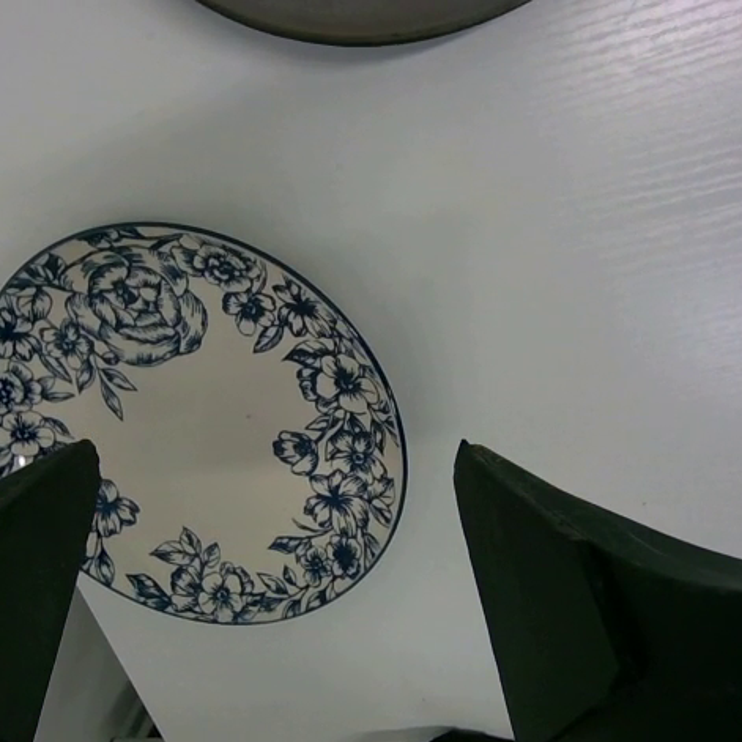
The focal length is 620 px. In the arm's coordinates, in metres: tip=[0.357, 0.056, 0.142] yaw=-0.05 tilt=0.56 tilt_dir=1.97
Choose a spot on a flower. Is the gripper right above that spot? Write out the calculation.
Flower: at (293, 448)
Spot straight below the gripper: (355, 328)
Error right in the picture ~ -0.032 m
Error up in the picture ~ -0.068 m
Picture right, in the arm's axes = (cos(yaw), sin(yaw)) = (cos(-0.05), sin(-0.05)) = (0.999, -0.050)
Picture up, in the arm's axes = (-sin(yaw), cos(yaw)) = (0.050, 0.999)
Move = error right * picture right + error up * picture up = -0.032 * (0.999, -0.050) + (-0.068) * (0.050, 0.999) = (-0.035, -0.066) m
Goal = tip + move = (0.357, 0.056) + (-0.035, -0.066) = (0.322, -0.010) m
Distance to move = sqrt((-0.035)**2 + (-0.066)**2) = 0.075 m
Lined up (within 0.02 m)? 0.075 >= 0.02, so no
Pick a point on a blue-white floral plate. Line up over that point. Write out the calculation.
Blue-white floral plate: at (235, 405)
Spot straight below the gripper: (355, 328)
Error right in the picture ~ -0.060 m
Error up in the picture ~ -0.048 m
Picture right, in the arm's axes = (cos(yaw), sin(yaw)) = (cos(-0.05), sin(-0.05)) = (0.999, -0.050)
Picture up, in the arm's axes = (-sin(yaw), cos(yaw)) = (0.050, 0.999)
Move = error right * picture right + error up * picture up = -0.060 * (0.999, -0.050) + (-0.048) * (0.050, 0.999) = (-0.062, -0.045) m
Goal = tip + move = (0.357, 0.056) + (-0.062, -0.045) = (0.295, 0.011) m
Distance to move = sqrt((-0.062)**2 + (-0.045)**2) = 0.077 m
Lined up before the move (within 0.02 m)? 0.077 >= 0.02, so no
